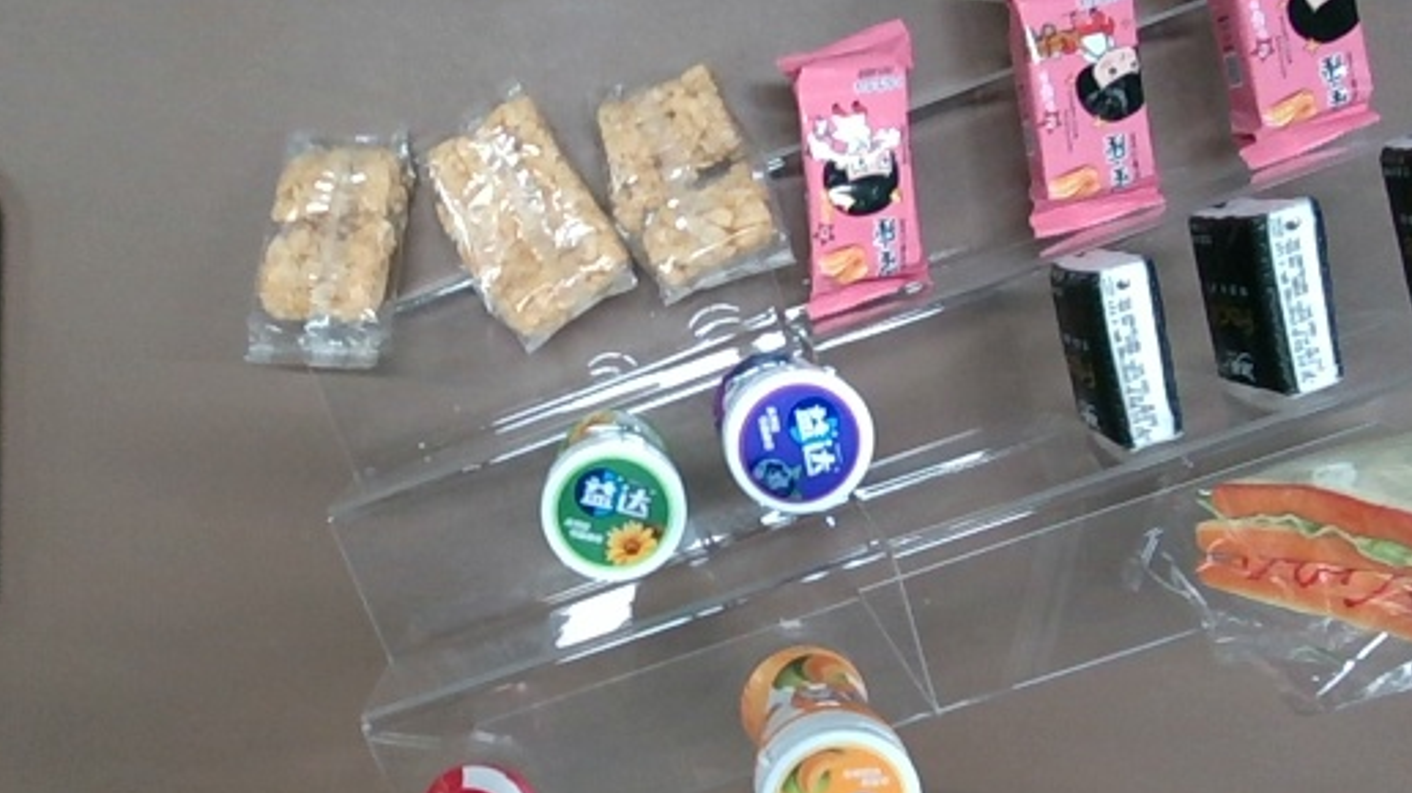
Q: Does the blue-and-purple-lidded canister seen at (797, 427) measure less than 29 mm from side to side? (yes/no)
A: No.
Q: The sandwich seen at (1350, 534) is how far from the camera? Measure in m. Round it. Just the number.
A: 0.36
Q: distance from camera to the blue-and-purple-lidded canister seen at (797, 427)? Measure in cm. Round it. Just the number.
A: 39
